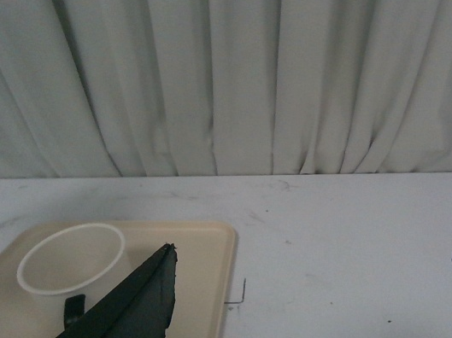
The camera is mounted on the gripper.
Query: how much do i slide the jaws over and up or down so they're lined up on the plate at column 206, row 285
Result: 93 millimeters to the left, 268 millimeters down
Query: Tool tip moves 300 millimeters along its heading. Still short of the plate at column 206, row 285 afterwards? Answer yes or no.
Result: no
